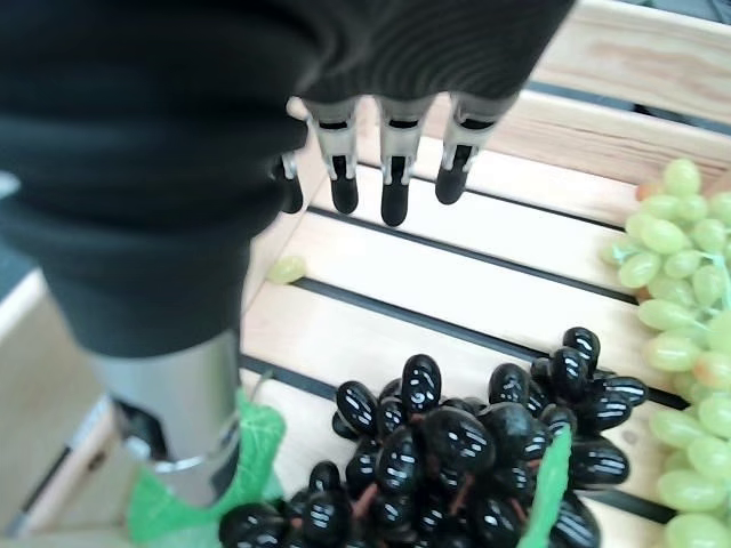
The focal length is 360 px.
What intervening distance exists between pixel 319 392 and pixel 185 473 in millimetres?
168

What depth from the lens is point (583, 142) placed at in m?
0.300

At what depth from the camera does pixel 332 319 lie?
264 millimetres

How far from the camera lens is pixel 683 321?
0.727 ft

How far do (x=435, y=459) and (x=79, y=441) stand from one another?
15.9 cm

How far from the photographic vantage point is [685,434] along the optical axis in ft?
0.633

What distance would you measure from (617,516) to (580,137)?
0.273m

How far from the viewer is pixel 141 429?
0.216 ft

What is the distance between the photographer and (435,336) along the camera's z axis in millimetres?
255

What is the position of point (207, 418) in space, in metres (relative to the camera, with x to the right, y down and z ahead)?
(-0.028, 0.025, 0.070)

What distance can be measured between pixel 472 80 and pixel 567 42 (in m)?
0.248

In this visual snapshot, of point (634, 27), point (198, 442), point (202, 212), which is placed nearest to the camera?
point (202, 212)

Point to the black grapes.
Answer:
(456, 458)

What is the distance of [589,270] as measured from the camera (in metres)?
0.275

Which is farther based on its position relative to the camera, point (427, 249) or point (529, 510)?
point (427, 249)

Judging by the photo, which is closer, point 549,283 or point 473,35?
point 473,35

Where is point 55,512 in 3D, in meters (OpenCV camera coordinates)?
(-0.132, 0.099, 0.159)

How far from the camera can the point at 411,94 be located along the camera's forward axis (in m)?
0.084
